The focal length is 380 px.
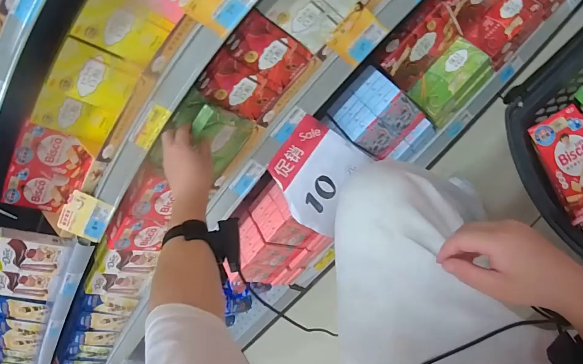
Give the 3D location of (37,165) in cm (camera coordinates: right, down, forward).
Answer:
(-48.9, -4.1, 60.2)

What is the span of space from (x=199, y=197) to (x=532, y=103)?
552mm

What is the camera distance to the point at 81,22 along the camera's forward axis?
45.1 centimetres

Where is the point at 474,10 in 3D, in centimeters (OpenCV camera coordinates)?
(42.9, -42.9, 76.8)

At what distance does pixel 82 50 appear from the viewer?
0.478 metres

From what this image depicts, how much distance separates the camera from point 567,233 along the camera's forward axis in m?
0.432

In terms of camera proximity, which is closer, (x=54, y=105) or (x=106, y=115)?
(x=54, y=105)

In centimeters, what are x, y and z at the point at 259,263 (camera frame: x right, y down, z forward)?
(-8.4, 20.5, 93.9)

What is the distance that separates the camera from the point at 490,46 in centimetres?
75.9

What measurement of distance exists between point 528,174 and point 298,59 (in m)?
0.443

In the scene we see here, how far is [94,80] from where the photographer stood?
517mm

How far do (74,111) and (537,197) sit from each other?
0.755 m

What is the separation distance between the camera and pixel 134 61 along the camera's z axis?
0.538m

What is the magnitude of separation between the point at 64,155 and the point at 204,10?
0.383m

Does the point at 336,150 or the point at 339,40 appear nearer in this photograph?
the point at 339,40

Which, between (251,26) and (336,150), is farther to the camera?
(336,150)

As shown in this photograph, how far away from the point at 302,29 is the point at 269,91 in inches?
5.18

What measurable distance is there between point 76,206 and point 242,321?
0.742 m

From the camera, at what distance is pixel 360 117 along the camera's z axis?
0.775 m

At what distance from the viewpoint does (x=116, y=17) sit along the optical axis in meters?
0.475

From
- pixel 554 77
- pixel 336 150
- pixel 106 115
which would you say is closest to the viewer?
pixel 554 77

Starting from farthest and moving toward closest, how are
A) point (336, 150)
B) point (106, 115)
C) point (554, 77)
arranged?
point (336, 150) > point (106, 115) > point (554, 77)

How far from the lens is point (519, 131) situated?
1.704ft
